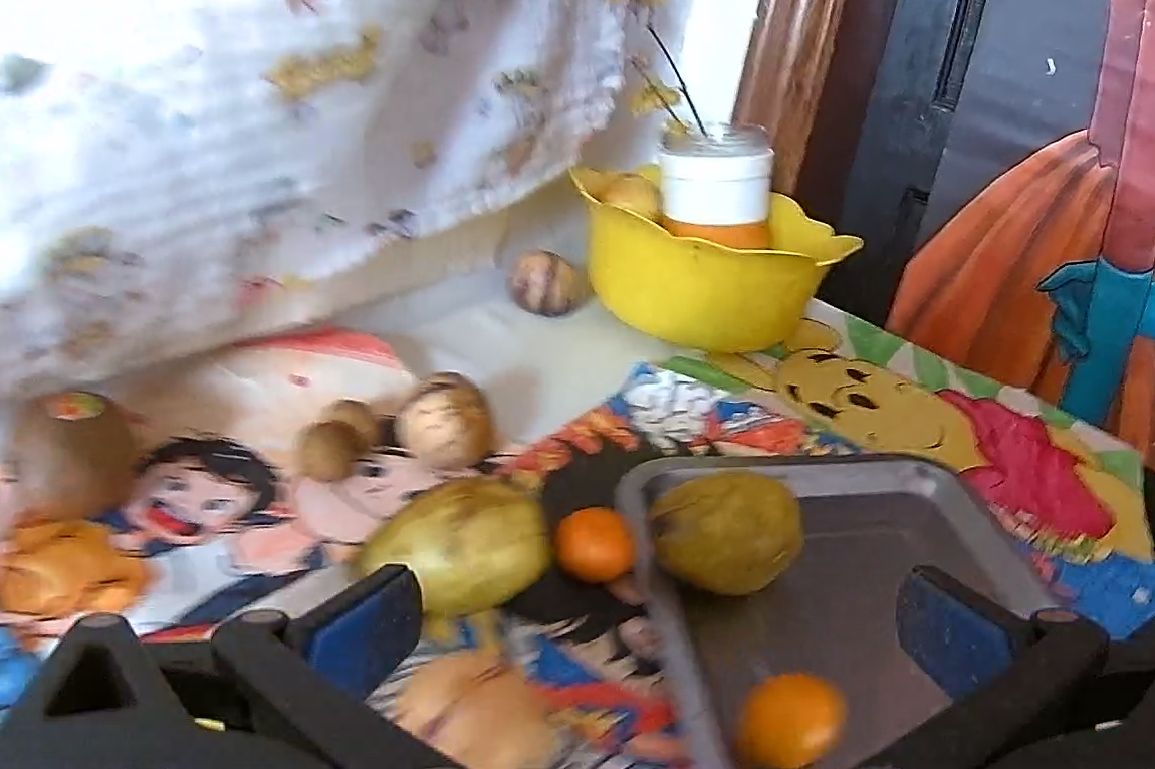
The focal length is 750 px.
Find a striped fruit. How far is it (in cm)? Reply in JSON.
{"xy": [542, 287], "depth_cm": 53.7}
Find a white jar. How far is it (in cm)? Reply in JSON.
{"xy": [716, 182], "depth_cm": 49.7}
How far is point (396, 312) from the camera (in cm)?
46.7
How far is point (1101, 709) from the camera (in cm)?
8.0
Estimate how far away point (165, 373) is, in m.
0.324
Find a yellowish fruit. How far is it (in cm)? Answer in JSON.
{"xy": [455, 544], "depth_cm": 25.2}
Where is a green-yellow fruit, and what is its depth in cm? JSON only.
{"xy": [725, 530], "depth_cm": 29.7}
